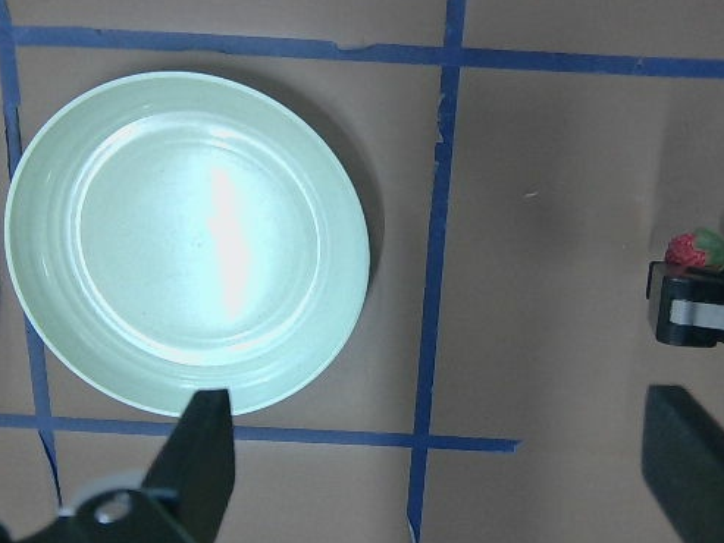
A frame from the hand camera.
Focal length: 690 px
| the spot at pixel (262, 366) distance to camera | 41 cm |
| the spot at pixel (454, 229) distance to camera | 39 cm |
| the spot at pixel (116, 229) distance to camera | 39 cm |
